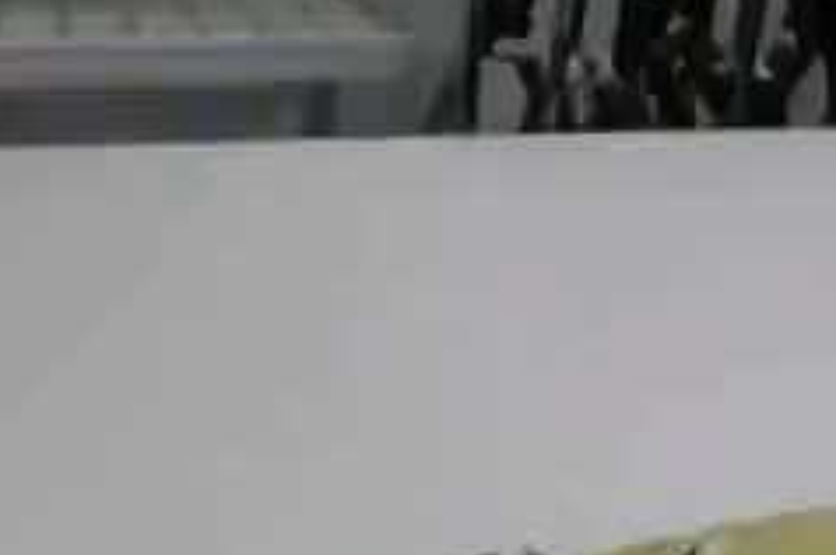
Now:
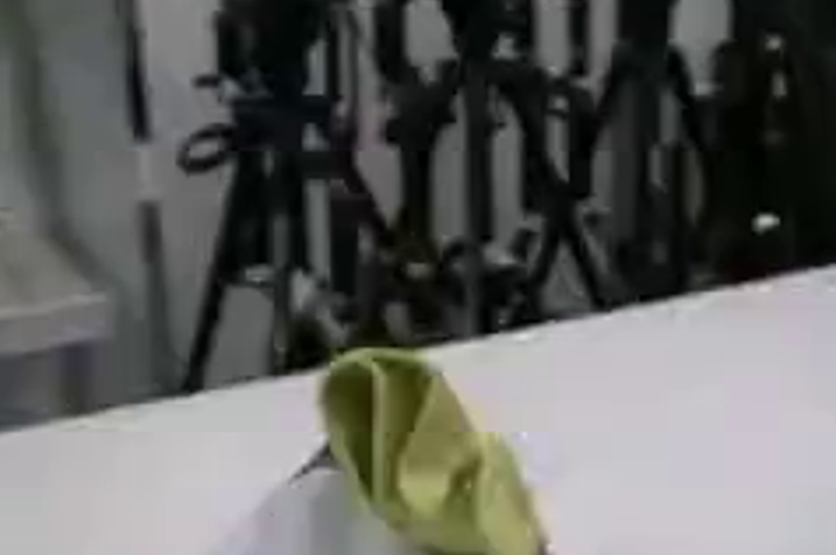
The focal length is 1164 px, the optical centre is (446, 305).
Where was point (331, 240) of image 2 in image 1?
[619, 20]
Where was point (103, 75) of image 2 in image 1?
out of view
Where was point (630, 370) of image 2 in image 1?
out of view
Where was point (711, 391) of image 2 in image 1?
out of view
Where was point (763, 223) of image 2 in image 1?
out of view
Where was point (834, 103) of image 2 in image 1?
out of view
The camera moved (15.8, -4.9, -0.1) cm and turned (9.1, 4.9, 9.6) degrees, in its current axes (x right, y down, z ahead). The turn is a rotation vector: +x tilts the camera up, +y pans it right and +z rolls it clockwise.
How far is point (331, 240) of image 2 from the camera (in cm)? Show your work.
Match in image 1: (619, 20)
Lens distortion: small
Without the rotation = (619, 20) rotated by (-9.1, -4.9, -9.6) degrees = (482, 195)
Disparity in x = 482 - 331 = 151 px
Pixels from centre = 482 - 446 = 36 px
Depth = (focal length × move right - pixels from centre × move ahead) / disparity = (1164 × 15.8 - 36 × (-0.1)) / 151 = (18391.2 - (-3.6)) / 151 = 18394.8 / 151 = 121.8 cm
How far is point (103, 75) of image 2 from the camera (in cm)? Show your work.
Match in image 1: out of view, so can't triangulate
Estimated depth ≈ 101.1 cm
